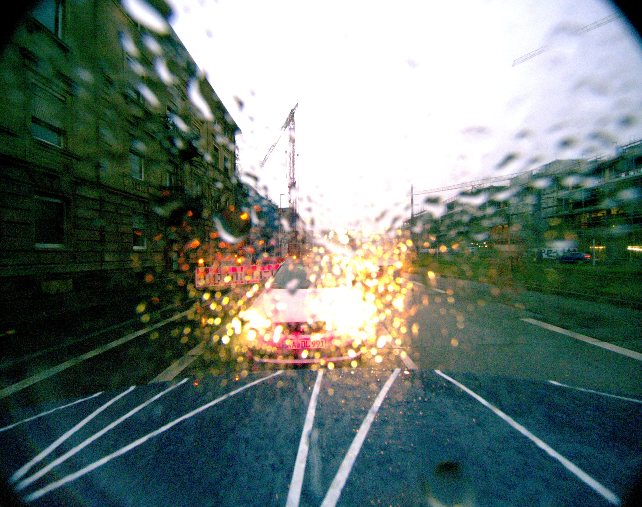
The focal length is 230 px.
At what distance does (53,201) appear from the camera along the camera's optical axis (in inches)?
319

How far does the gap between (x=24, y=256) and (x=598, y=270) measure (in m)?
32.4

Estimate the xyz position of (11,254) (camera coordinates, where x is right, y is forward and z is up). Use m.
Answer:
(-9.39, 6.81, 0.06)

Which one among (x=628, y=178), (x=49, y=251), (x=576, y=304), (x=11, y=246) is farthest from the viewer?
(x=628, y=178)

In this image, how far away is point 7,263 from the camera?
265 inches

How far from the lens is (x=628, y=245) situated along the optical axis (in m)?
33.0

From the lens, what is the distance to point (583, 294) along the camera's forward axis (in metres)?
7.21

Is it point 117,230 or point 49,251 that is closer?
point 49,251

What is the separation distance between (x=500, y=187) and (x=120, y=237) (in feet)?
267

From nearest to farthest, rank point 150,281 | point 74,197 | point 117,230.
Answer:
point 74,197
point 117,230
point 150,281

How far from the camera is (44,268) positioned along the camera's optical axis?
7668mm

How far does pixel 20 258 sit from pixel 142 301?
11.3 feet

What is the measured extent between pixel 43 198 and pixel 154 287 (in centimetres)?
486

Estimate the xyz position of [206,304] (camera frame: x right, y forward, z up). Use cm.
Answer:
(-523, 1023, -218)

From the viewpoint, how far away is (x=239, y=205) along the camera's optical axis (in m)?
23.9

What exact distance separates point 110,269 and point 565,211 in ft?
216

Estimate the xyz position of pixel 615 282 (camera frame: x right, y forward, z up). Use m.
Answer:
(14.21, 10.93, -1.26)

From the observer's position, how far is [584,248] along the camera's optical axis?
44.8 m

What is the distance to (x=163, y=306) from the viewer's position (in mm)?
7623

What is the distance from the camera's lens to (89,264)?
29.8 ft

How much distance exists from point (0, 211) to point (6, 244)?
0.96m

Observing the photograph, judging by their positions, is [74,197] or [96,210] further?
[96,210]
